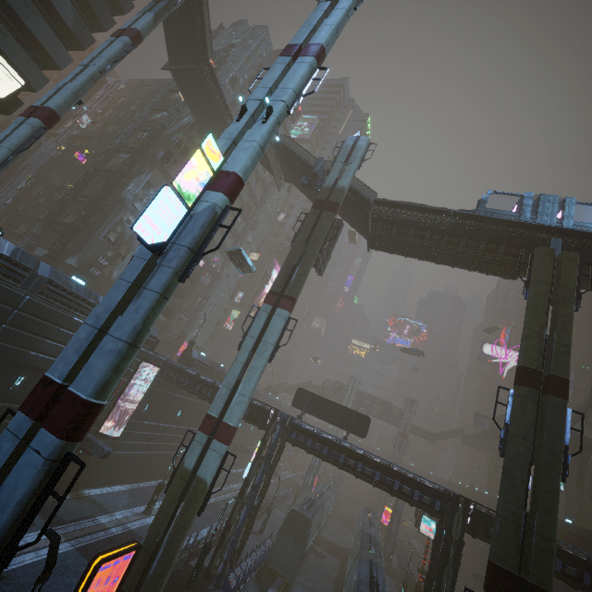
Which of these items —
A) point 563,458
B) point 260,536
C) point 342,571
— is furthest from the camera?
point 342,571

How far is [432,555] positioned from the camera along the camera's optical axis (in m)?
20.6

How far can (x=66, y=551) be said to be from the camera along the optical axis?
17.5m

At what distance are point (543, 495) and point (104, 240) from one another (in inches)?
1551

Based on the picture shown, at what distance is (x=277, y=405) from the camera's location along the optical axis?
66500 mm

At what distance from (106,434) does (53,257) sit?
58.9 ft

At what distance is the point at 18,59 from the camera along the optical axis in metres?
22.5

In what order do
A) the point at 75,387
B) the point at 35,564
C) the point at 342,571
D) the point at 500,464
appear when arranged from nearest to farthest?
the point at 75,387, the point at 35,564, the point at 342,571, the point at 500,464

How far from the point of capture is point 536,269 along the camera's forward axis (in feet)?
58.5

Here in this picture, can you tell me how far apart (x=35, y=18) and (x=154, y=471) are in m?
41.8

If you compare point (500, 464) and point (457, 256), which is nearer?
point (457, 256)

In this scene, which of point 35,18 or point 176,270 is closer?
point 176,270

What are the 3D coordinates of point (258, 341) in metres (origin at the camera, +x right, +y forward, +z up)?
(-2.49, 19.69, -3.05)

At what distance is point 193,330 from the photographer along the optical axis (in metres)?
51.5

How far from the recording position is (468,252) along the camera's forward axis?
22.8m

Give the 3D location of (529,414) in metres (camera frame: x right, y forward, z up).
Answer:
(11.53, 14.62, -5.87)

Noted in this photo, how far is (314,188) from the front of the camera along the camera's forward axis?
87.7 feet

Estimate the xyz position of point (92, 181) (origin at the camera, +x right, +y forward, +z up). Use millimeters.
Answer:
(-24394, 35562, 13725)

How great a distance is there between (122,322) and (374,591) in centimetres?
2196

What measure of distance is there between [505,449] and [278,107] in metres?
19.2

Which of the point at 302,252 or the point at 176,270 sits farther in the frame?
the point at 302,252

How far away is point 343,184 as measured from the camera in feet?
81.0

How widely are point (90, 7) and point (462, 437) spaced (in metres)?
93.5
